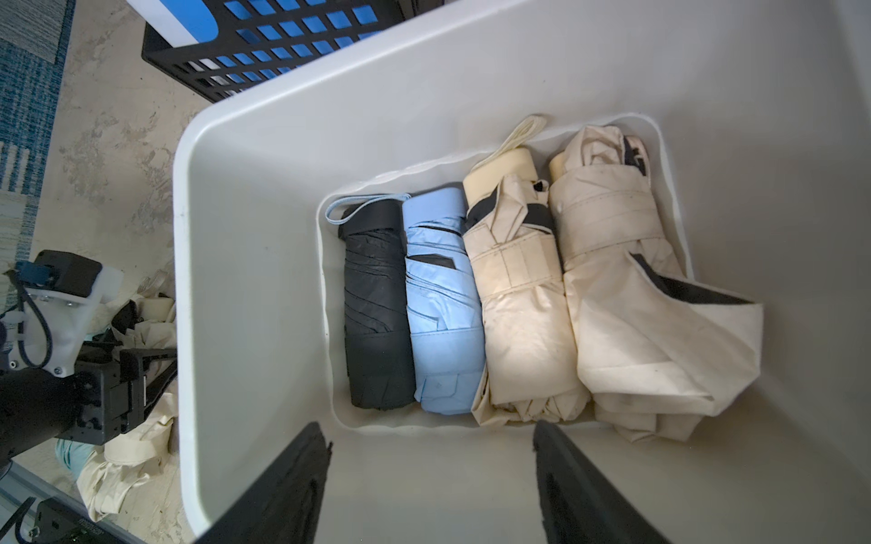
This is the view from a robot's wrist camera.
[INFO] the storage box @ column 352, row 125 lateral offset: left 5 cm
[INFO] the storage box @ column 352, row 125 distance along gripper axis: 13 cm
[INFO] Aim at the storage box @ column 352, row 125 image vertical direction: up
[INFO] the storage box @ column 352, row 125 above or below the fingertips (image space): above
